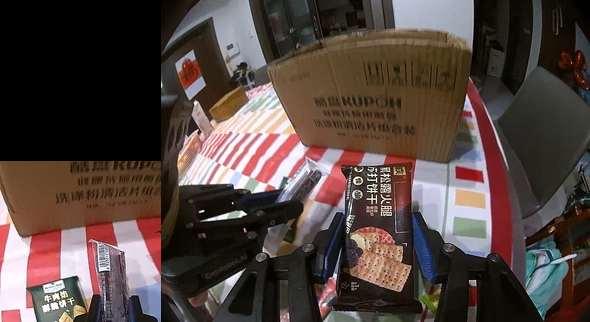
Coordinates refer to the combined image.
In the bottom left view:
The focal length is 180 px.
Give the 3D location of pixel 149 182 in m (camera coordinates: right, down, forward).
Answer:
(0.069, -0.062, 0.173)

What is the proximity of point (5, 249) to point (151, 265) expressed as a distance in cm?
17.1

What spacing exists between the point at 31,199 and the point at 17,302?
101mm

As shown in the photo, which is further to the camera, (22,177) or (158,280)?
(158,280)

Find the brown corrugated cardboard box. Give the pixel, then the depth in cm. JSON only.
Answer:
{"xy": [105, 172], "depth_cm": 15.7}

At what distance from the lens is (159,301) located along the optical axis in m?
0.163

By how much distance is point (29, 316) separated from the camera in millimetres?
161

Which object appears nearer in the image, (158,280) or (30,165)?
(30,165)

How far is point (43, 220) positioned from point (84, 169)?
75mm

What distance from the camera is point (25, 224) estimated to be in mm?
197

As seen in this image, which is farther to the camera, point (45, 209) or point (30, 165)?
point (45, 209)

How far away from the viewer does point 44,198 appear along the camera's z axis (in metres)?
0.172

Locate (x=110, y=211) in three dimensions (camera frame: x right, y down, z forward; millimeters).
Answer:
(33, -34, 205)

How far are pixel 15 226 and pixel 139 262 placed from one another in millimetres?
144

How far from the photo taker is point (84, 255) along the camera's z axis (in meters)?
0.199

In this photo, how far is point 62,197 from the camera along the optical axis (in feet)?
0.576

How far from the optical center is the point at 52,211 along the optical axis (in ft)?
0.621

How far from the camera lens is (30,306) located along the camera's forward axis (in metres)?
0.167
